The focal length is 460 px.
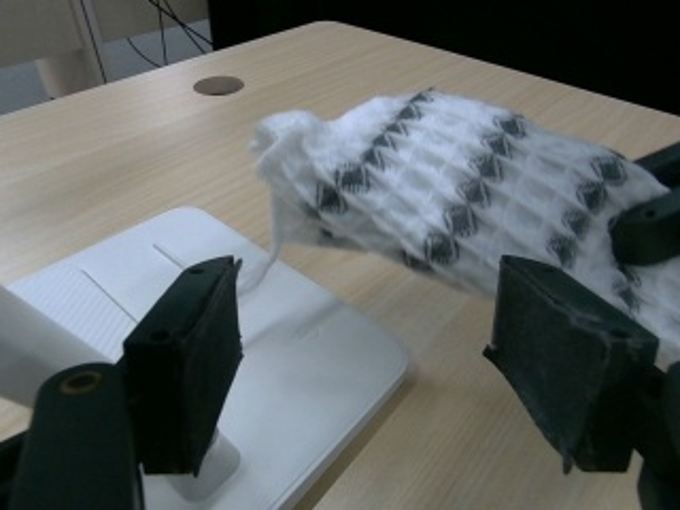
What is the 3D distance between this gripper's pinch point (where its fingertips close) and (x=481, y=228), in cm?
4.8

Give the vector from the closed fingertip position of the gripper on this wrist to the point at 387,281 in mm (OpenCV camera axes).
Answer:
(19, 7, 143)

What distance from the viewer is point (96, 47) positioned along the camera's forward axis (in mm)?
1471

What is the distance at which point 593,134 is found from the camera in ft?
1.300

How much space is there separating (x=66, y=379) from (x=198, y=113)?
1.242 ft

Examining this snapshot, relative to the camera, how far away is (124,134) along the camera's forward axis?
1.227ft

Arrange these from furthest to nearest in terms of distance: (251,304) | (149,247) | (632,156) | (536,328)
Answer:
(632,156) > (149,247) > (251,304) > (536,328)

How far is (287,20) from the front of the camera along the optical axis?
128.2 cm

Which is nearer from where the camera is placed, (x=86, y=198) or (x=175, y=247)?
(x=175, y=247)

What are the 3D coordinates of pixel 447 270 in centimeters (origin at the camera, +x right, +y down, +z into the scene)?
(3.3, 0.5, 14.1)

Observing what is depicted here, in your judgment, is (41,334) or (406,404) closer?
(41,334)

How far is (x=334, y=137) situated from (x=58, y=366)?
0.350ft

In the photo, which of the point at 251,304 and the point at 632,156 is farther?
the point at 632,156

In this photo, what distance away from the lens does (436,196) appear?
0.474 feet

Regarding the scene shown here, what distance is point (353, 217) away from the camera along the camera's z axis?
0.148m

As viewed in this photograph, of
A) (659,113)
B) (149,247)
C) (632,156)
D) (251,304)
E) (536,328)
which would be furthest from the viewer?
(659,113)

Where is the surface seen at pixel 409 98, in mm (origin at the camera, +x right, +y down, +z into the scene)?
(25, -56, 166)

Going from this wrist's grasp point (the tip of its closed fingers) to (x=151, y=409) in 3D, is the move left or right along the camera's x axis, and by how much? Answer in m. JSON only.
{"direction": "left", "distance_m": 0.036}

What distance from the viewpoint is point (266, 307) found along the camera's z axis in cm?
22.1

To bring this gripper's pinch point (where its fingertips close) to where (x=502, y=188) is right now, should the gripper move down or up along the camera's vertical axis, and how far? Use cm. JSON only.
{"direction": "up", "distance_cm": 2.9}

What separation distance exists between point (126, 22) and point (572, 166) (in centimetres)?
171.6

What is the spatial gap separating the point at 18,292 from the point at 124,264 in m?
0.048

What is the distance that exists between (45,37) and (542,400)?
1.710 metres

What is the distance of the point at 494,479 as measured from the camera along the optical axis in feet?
0.585

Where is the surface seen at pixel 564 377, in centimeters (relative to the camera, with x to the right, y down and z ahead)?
(3.8, 2.1, 7.8)

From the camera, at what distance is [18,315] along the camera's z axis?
0.083m

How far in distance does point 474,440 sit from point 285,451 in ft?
0.257
